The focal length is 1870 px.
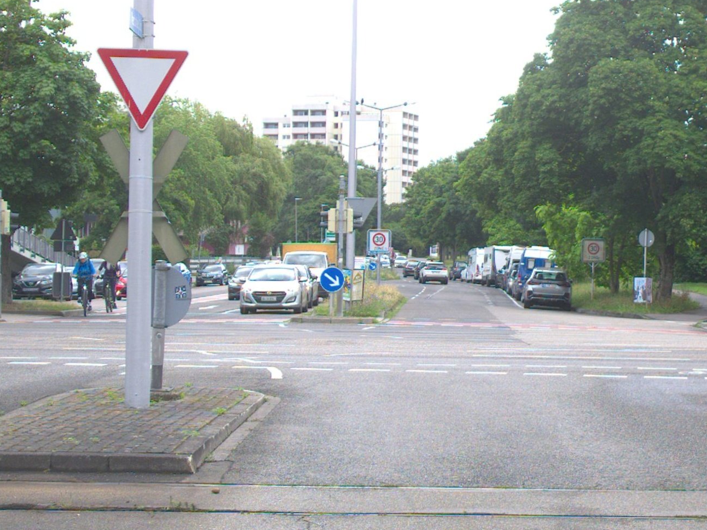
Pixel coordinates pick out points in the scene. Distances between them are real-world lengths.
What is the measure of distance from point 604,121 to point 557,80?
124 inches

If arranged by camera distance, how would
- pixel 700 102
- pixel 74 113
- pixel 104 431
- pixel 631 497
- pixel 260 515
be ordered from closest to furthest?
pixel 260 515
pixel 631 497
pixel 104 431
pixel 74 113
pixel 700 102

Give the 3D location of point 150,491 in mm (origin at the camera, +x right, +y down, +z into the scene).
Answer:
(-1351, 1503, 12546)

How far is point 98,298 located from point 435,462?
3870 cm

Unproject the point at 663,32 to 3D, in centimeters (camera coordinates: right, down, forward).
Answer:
(1128, -841, 6790)

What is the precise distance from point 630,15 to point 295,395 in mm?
49191

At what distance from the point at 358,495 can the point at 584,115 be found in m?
54.6

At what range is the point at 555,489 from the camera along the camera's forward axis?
42.9ft

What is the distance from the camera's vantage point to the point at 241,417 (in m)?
16.4

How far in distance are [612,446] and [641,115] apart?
4997 centimetres

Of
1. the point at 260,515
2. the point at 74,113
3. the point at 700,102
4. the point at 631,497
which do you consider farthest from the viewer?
the point at 700,102

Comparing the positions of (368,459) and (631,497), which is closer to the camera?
(631,497)

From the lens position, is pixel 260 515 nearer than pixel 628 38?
Yes

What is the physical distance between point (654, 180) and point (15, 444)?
5747cm

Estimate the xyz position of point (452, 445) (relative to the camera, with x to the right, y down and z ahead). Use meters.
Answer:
(0.79, 1.44, 15.05)

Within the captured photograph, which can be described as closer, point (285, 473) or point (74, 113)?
point (285, 473)

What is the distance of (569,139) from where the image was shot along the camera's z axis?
67.1 meters

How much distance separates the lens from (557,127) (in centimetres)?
6664

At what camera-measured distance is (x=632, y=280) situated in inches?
3113

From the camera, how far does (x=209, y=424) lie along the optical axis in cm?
1581

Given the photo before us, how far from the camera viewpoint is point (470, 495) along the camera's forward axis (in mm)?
12785

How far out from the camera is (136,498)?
12275 millimetres

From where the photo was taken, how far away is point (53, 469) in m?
13.3
